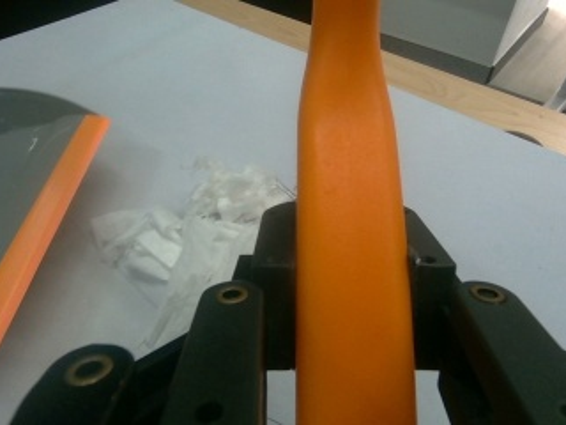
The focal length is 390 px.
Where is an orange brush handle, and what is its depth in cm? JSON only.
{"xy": [356, 351], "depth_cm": 7.0}
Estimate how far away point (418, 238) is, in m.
0.087
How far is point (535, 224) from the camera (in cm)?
26.8
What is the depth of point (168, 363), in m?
0.066
